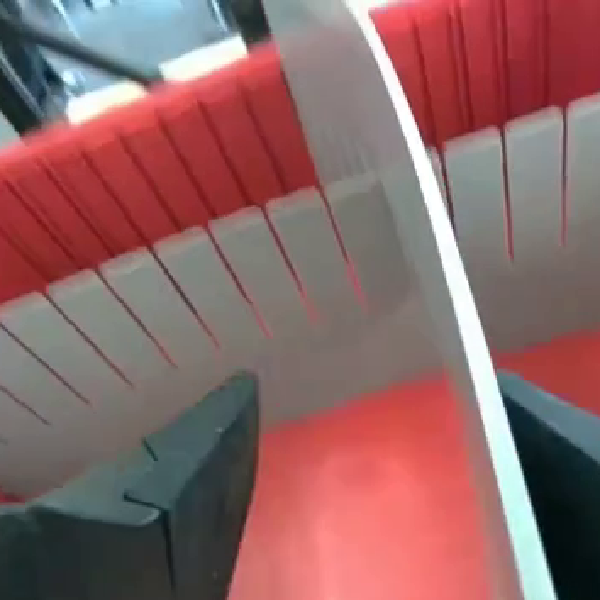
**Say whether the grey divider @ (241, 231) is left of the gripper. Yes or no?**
yes

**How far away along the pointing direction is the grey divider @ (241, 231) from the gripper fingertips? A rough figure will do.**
Approximately 5 inches.

